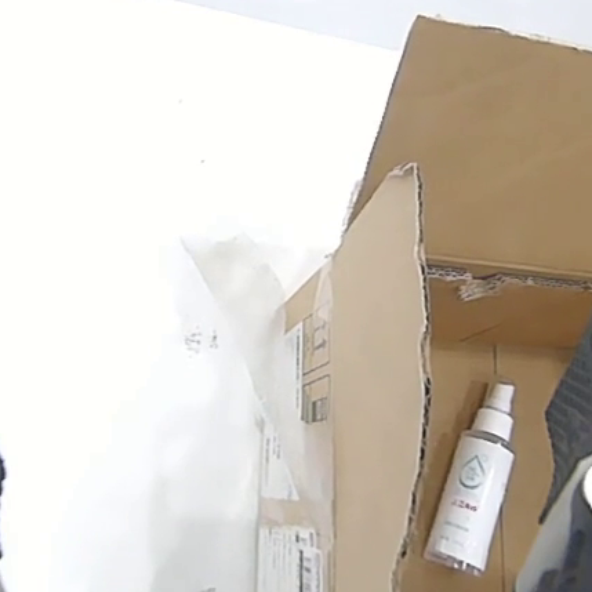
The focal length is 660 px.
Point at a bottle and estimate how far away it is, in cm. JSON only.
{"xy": [469, 502], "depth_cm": 45.1}
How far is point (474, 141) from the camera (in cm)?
30.5
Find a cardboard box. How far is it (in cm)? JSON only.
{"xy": [537, 178], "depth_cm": 32.4}
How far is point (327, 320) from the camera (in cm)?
31.0
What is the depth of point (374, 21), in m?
1.381
